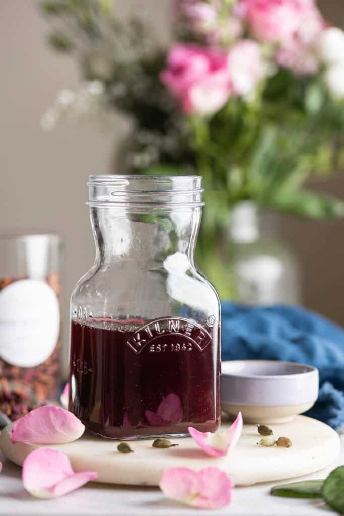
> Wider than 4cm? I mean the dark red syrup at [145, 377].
yes
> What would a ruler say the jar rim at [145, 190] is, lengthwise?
around 6.6cm
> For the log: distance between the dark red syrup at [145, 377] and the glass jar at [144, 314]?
around 3.6cm
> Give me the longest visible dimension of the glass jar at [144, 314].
around 14.9cm
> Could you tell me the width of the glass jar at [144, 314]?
around 8.5cm
